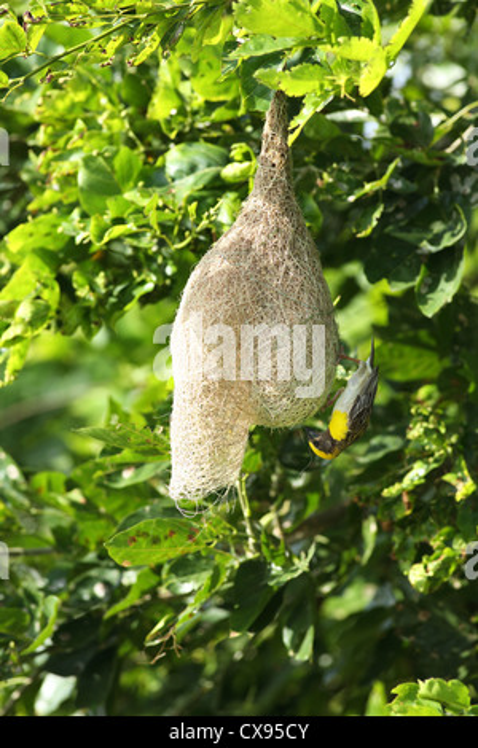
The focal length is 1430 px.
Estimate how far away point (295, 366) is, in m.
1.413
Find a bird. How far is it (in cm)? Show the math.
Position in the image: (348, 411)
Edges: (322, 459), (373, 341)
Apparent span = sqrt((373 - 322)^2 + (459 - 341)^2) = 129 px
True span: about 12.9 cm
Distance from the camera = focal length * true span / apparent span = 1430 * 12.9 / 129 = 143.0 cm
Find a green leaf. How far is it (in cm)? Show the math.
Position in the image: (164, 540)
Edges: (107, 549), (230, 529)
Apparent span = sqrt((230 - 107)^2 + (549 - 529)^2) = 125 px
True span: about 13.7 cm
Distance from the camera = focal length * true span / apparent span = 1430 * 13.7 / 125 = 156.7 cm
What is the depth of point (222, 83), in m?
1.614
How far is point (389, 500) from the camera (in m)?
1.687
